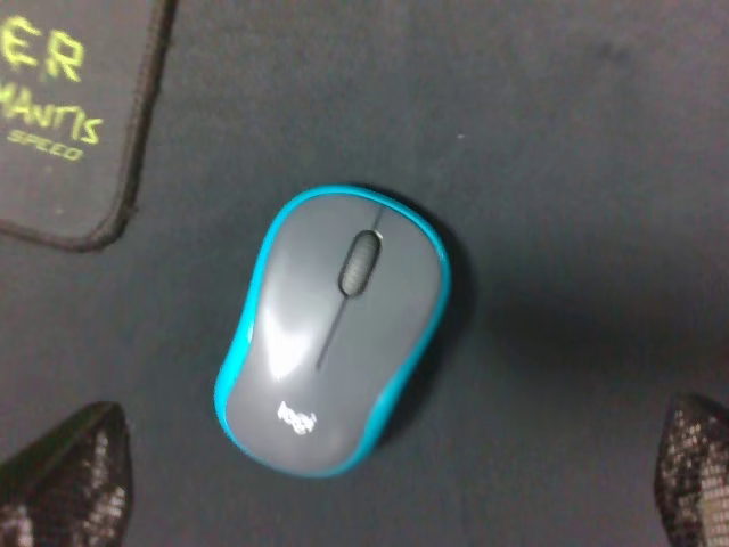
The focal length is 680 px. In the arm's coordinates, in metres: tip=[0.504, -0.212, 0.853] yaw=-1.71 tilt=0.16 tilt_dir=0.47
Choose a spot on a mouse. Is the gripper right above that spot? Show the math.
Mouse: at (350, 285)
Spot straight below the gripper: (403, 303)
Error right in the picture ≈ -0.015 m
Error up in the picture ≈ 0.007 m
Picture right, in the arm's axes = (cos(yaw), sin(yaw)) = (cos(-1.71), sin(-1.71)) = (-0.139, -0.990)
Picture up, in the arm's axes = (-sin(yaw), cos(yaw)) = (0.990, -0.139)
Move = error right × picture right + error up × picture up = -0.015 × (-0.139, -0.990) + 0.007 × (0.990, -0.139) = (0.009, 0.014) m
Goal = tip + move = (0.504, -0.212) + (0.009, 0.014) = (0.513, -0.198) m
Distance to move = √(0.009² + 0.014²) = 0.017 m
Lined up (within 0.02 m)? 0.017 < 0.02, so yes
